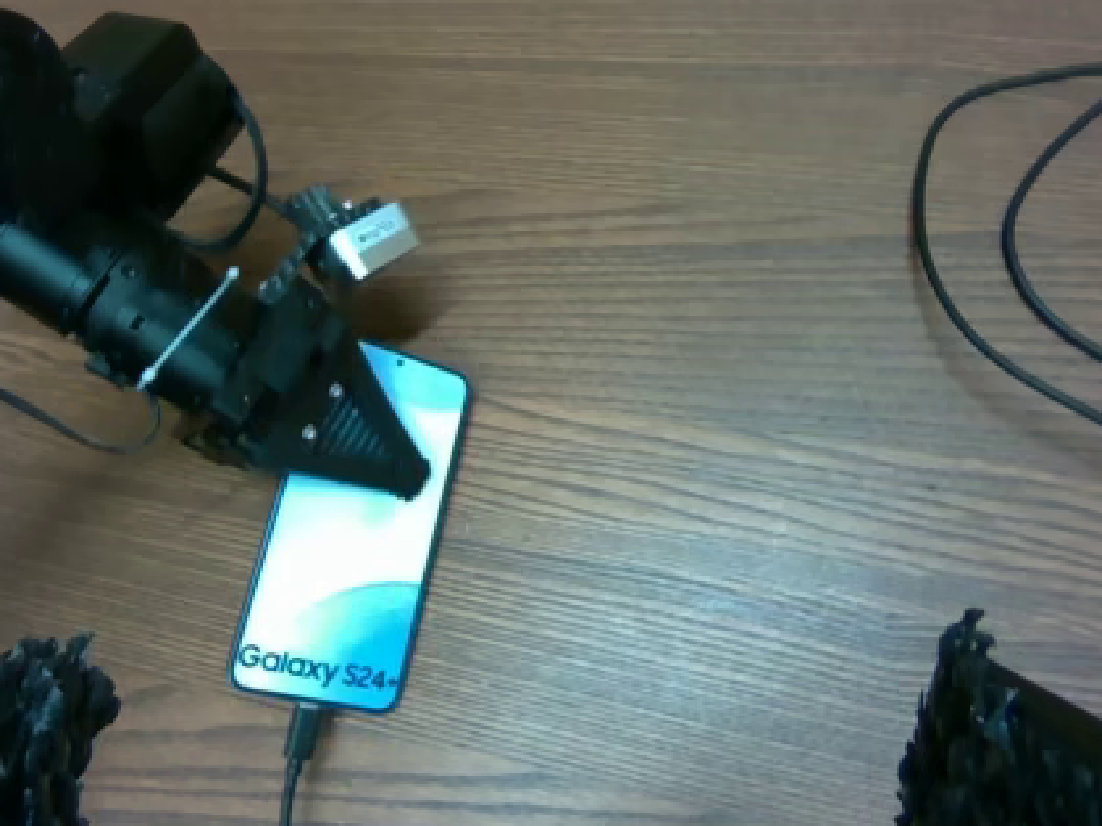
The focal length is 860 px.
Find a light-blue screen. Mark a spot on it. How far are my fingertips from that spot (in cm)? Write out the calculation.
Where the fingertips would meet: at (510, 691), depth ~ 9.5 cm
Light-blue screen: at (345, 564), depth ~ 37.9 cm
Forward = object depth - fingertip depth = 37.9 - 9.5 = 28.4 cm
Right of the fingertips ~ -7.4 cm
Down from the fingertips ~ 4.8 cm
Straight-line distance = sqrt(forward**2 + right**2 + down**2) = sqrt(28.4**2 + (-7.4)**2 + 4.8**2) = 29.7 cm
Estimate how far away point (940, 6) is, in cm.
47.0
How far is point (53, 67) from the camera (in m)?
0.275
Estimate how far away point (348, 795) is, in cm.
36.7
